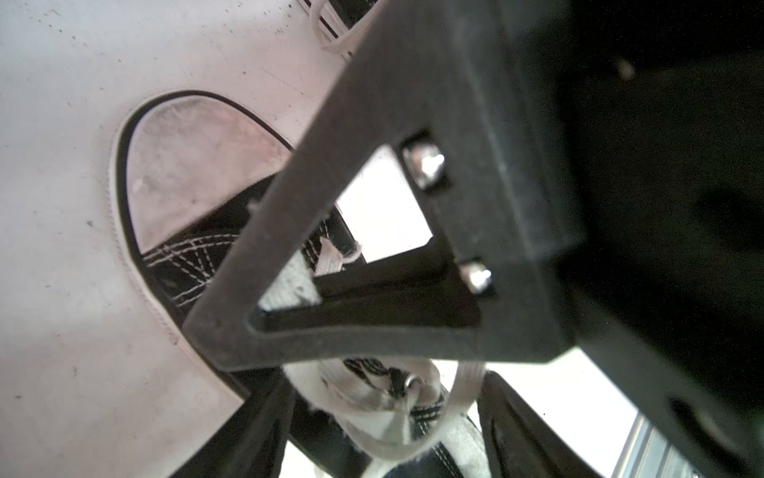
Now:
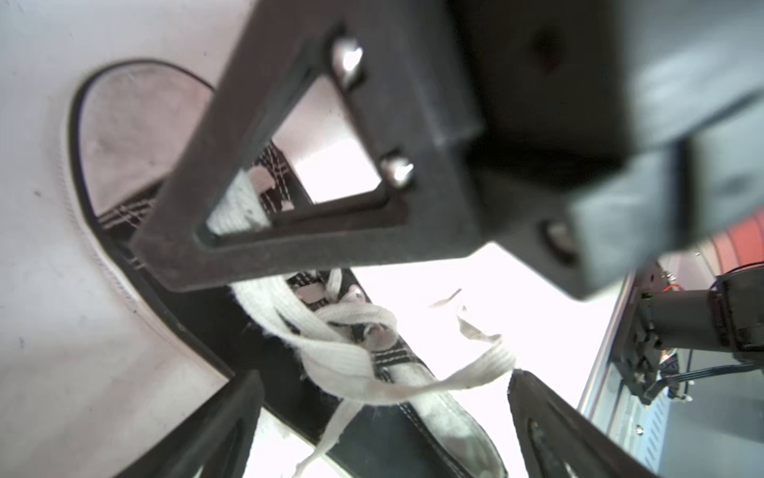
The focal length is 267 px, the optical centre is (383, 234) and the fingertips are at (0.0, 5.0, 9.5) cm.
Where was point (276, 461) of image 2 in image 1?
out of view
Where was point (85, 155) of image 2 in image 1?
[131, 193]
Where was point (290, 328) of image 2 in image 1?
[333, 394]
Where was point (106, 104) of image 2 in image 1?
[151, 141]
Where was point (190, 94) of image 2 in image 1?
[230, 126]
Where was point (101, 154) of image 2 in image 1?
[146, 192]
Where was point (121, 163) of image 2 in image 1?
[164, 202]
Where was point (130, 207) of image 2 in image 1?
[173, 246]
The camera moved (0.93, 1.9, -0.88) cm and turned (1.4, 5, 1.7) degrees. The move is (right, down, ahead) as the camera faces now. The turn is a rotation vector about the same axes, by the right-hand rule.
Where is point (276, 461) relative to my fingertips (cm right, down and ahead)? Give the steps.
Match in image 1: out of view, so can't triangulate
Depth ≈ 13.4 cm
Right of the camera ≈ -5.4 cm
Down from the camera ≈ 10.7 cm
Offset = (right, down, depth) − fingertips = (-5.4, 10.7, 13.4) − (0.0, 5.0, 9.5) = (-5.4, 5.7, 3.9) cm
Would closing now pinch that exact spot? no
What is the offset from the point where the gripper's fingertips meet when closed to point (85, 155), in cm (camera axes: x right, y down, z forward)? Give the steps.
Match in image 1: (131, 193)
Lens distortion: small
Without the rotation = (131, 193) rotated by (-1.4, -5, -1.7) degrees = (83, 205)
Disparity in y = 205 − 155 = 50 px
Pixels from centre = 205 − 234 = -29 px
Depth = (focal length × move down − pixels from centre × move ahead) / disparity = (267 × 1.9 − (-29) × (-0.88)) / 50 = (507.3 − 25.52) / 50 = 481.78 / 50 = 9.6 cm
Right of the camera ≈ -10.8 cm
Down from the camera ≈ -2.7 cm
Offset = (right, down, depth) − fingertips = (-10.8, -2.7, 9.6) − (0.0, 5.0, 9.5) = (-10.8, -7.7, 0.1) cm
Would closing now pinch that exact spot? no
